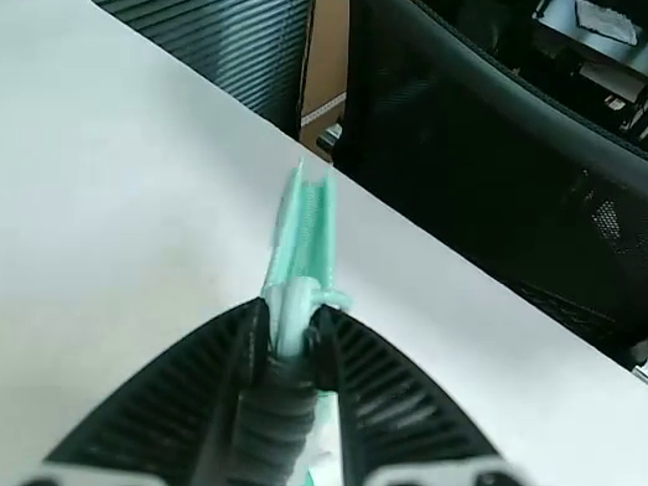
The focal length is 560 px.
**Question:** At what distance from the camera does point column 595, row 262 appear? [millimetres] Roughly is fine.
**Answer:** 546mm.

**Question:** Under 300mm from the camera, the black chair seen at column 498, row 164? (yes/no)
**Answer:** No.

**Question:** Tell me how far into the scene point column 151, row 331 sits, measured from the camera. [millimetres] Roughly is fine.
**Answer:** 412mm.

**Question:** How far back from the lens is point column 72, row 251? [millimetres] Roughly is fine.
**Answer:** 436mm.

**Question:** How long would a straight line from point column 151, row 331 to the black chair seen at column 498, row 164 be? [millimetres] Roughly is fine.
**Answer:** 345mm.

**Question:** Which one is more in the foreground, point column 450, row 259 or point column 358, row 140?
**Answer:** Point column 450, row 259.

**Question:** the depth at point column 436, row 220? [millimetres] Roughly is fine.
**Answer:** 647mm.

**Question:** Judging from the image, how far is point column 72, row 251 from point column 450, row 259? [millimetres] Roughly is fine.
**Answer:** 327mm.

